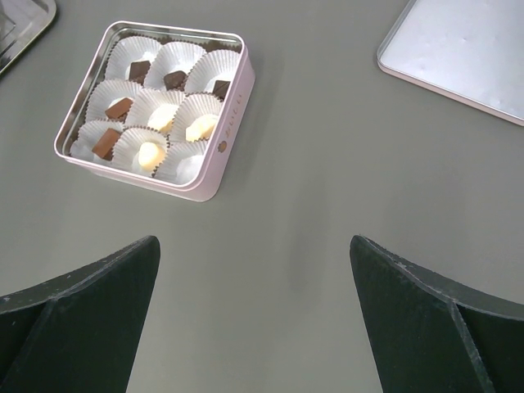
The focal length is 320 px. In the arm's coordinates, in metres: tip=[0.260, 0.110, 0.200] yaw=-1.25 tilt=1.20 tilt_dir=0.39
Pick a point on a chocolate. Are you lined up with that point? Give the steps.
Chocolate: pixel (102, 149)
Spot straight below the gripper: (291, 276)
Offset right in the image ≈ -0.216 m
Offset up in the image ≈ 0.148 m
Image right, in the arm's axes = (cos(yaw), sin(yaw)) = (cos(-1.25), sin(-1.25)) = (0.315, -0.949)
Image up, in the arm's axes = (-sin(yaw), cos(yaw)) = (0.949, 0.315)
Move = offset right × image right + offset up × image up = -0.216 × (0.315, -0.949) + 0.148 × (0.949, 0.315) = (0.072, 0.252) m
Target = tip + move = (0.260, 0.110) + (0.072, 0.252) = (0.332, 0.362) m
Length of the move = √(0.072² + 0.252²) = 0.262 m
Lined up (within 0.02 m)? 0.262 ≥ 0.02, so no
